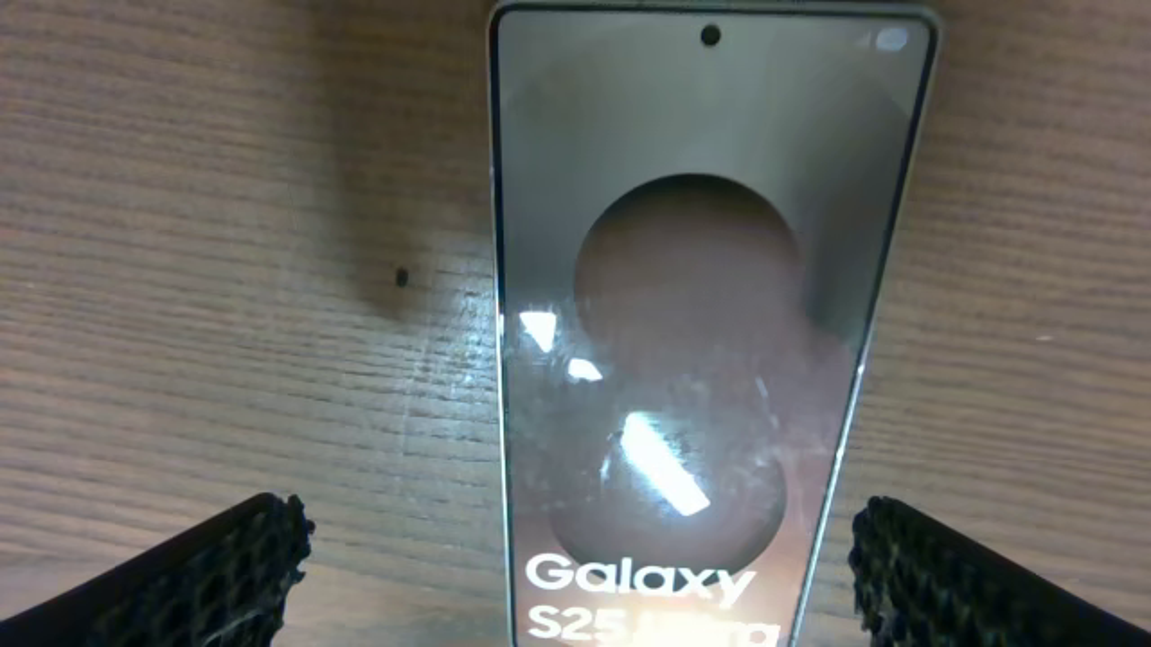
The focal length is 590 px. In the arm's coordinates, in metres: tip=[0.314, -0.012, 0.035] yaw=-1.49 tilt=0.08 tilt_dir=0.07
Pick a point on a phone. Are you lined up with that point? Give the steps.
Phone: pixel (705, 124)
Spot straight below the gripper: (576, 412)
Gap right in the image ~ 0.024 m
Gap up in the image ~ 0.061 m
Image right, in the arm's axes = (cos(yaw), sin(yaw)) = (cos(-1.49), sin(-1.49)) = (0.081, -0.997)
Image up, in the arm's axes = (-sin(yaw), cos(yaw)) = (0.997, 0.081)
Move = gap right * image right + gap up * image up = 0.024 * (0.081, -0.997) + 0.061 * (0.997, 0.081) = (0.063, -0.019) m
New position = tip + move = (0.314, -0.012) + (0.063, -0.019) = (0.377, -0.031) m
Length of the move = sqrt(0.063**2 + (-0.019)**2) = 0.066 m
Lined up (within 0.02 m)? 0.066 >= 0.02, so no
